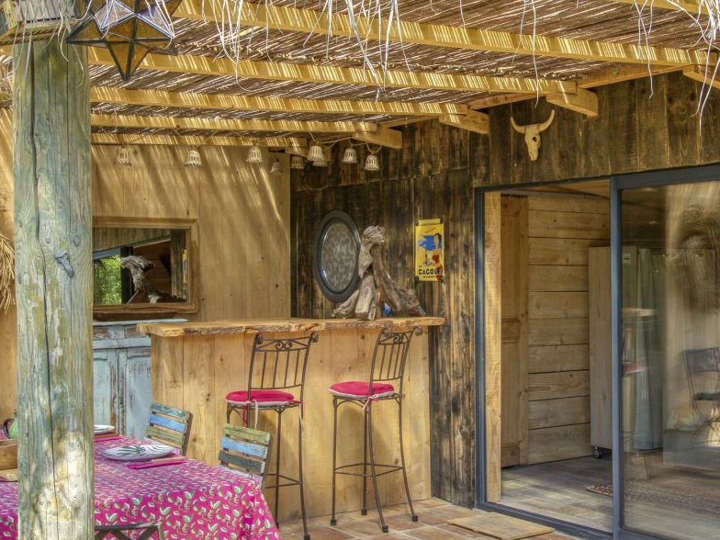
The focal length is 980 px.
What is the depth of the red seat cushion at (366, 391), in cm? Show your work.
Edge pixels: (329, 389), (394, 390)
True size ≈ 37.3 cm
Apparent size = √((394 − 329)² + (390 − 389)²) = 65 px
Depth = focal length × true size / apparent size = 980 × 37.3 / 65 = 562.4 cm
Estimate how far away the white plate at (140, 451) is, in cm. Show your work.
Edge pixels: (104, 456), (175, 448)
True size ≈ 26.8 cm
Apparent size = √((175 − 104)² + (456 − 448)²) = 71 px
Depth = focal length × true size / apparent size = 980 × 26.8 / 71 = 369.9 cm
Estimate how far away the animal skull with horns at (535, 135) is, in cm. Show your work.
Edge pixels: (555, 109), (532, 161)
True size ≈ 31.2 cm
Apparent size = √((555 − 532)² + (161 − 109)²) = 57 px
Depth = focal length × true size / apparent size = 980 × 31.2 / 57 = 536.4 cm
